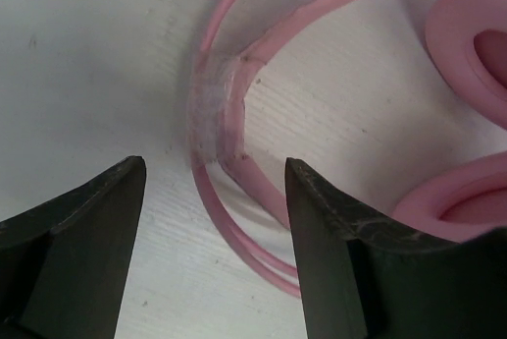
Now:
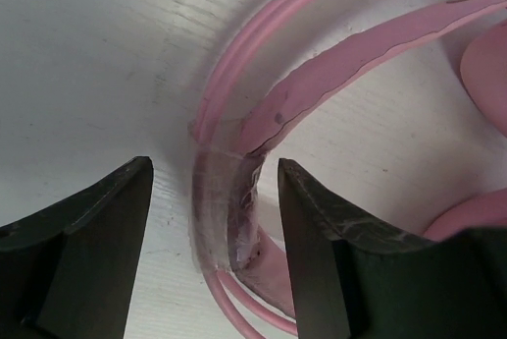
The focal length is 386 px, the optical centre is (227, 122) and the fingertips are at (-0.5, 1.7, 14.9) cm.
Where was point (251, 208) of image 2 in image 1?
[239, 116]
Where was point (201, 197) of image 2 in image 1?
[197, 95]
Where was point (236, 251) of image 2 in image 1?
[223, 146]
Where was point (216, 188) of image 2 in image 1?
[211, 85]
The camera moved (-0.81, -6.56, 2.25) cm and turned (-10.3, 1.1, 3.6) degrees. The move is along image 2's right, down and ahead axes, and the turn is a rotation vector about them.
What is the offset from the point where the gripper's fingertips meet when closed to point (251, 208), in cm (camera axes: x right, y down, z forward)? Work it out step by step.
Same point in image 1: (239, 116)
Lens distortion: small
With the camera's turn undone = (239, 116) rotated by (10.3, -1.1, -3.6) degrees = (229, 45)
Parallax in y = 45 - 208 = -163 px
Pixels from centre = 45 - 122 = -77 px
Depth = (focal length * move down - pixels from centre * move ahead) / parallax = (386 * (-6.56) - (-77) * 2.25) / (-163) = (-2532.16 - (-173.25)) / (-163) = -2358.91 / (-163) = 14.5 cm
Right of the camera = (x - centre x) * depth / focal length = (251 - 227) * 14.5 / 386 = 0.9 cm
Down from the camera = (y - centre y) * depth / focal length = (208 - 122) * 14.5 / 386 = 3.2 cm
Offset = (right, down, depth) - fingertips = (0.9, 3.2, 14.5) - (-0.5, 1.7, 14.9) = (1.4, 1.5, -0.4) cm
Between the fingers? yes
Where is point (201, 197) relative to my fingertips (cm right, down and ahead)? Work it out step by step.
Same point in image 1: (197, 95)
Lens distortion: small
With the camera's turn undone = (197, 95) rotated by (10.3, -1.1, -3.6) degrees = (185, 26)
Parallax in y = 26 - 197 = -171 px
Pixels from centre = 26 - 122 = -96 px
Depth = (focal length * move down - pixels from centre * move ahead) / parallax = (386 * (-6.56) - (-96) * 2.25) / (-171) = (-2532.16 - (-216)) / (-171) = -2316.16 / (-171) = 13.5 cm
Right of the camera = (x - centre x) * depth / focal length = (201 - 227) * 13.5 / 386 = -0.9 cm
Down from the camera = (y - centre y) * depth / focal length = (197 - 122) * 13.5 / 386 = 2.6 cm
Offset = (right, down, depth) - fingertips = (-0.9, 2.6, 13.5) - (-0.5, 1.7, 14.9) = (-0.4, 0.9, -1.4) cm
Between the fingers? yes
